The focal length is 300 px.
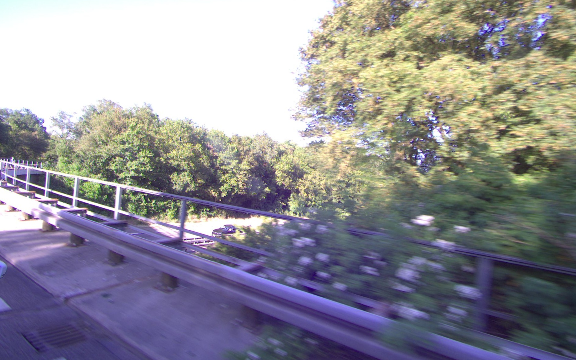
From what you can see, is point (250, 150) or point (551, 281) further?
point (250, 150)

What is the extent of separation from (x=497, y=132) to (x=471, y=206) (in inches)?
139

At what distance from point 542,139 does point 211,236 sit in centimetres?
3262

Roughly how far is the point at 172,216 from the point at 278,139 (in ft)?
109

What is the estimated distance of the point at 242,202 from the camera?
64.9 metres

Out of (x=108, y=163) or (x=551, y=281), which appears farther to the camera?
(x=108, y=163)

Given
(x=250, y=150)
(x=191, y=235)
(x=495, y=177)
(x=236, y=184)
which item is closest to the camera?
(x=495, y=177)

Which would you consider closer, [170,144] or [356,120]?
[356,120]

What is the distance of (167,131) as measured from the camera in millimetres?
49020

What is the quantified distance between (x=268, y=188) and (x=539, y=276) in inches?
2707

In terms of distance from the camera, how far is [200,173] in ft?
162

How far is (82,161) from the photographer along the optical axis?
46516 mm

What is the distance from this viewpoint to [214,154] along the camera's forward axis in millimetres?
53448

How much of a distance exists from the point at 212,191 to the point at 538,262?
51.2m

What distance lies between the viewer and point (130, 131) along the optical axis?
44.3 meters

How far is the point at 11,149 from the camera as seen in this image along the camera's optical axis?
73.2m

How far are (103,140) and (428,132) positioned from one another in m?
45.6

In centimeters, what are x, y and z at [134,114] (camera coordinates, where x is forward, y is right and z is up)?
(5748, -2899, 1189)

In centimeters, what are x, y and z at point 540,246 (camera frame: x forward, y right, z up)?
(254, 215, -55)

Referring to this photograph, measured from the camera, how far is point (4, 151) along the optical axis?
2863 inches

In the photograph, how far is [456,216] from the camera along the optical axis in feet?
16.5

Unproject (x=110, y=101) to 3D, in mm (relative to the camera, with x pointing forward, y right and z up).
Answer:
(54994, -31915, 13625)

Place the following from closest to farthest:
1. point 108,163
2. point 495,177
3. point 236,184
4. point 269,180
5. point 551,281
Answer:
point 551,281 → point 495,177 → point 108,163 → point 236,184 → point 269,180
